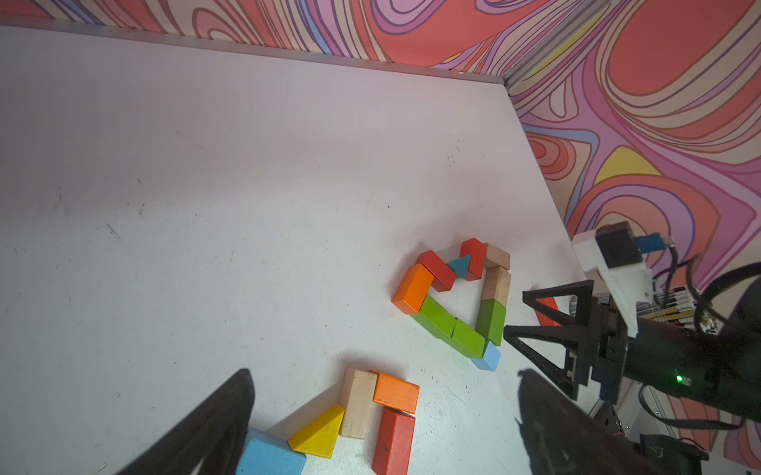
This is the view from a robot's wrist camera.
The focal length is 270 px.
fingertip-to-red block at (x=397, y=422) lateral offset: 1.8 cm right
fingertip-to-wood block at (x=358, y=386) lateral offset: 2.6 cm left
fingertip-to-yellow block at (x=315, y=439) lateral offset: 6.5 cm left
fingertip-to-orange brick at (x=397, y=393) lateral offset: 1.9 cm right
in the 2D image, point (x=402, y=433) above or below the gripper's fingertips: below
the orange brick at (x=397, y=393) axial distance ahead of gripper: 13.8 cm
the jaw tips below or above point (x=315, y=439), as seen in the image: above
